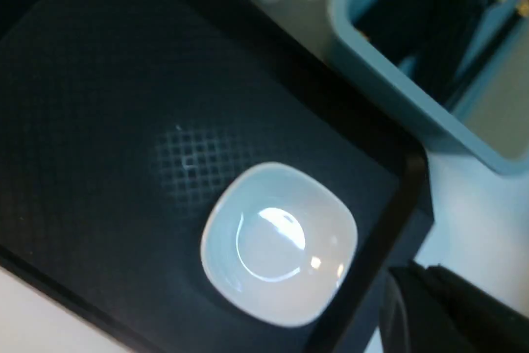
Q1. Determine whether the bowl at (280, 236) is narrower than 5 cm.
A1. No.

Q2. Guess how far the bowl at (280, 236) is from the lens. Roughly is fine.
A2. 16 in.

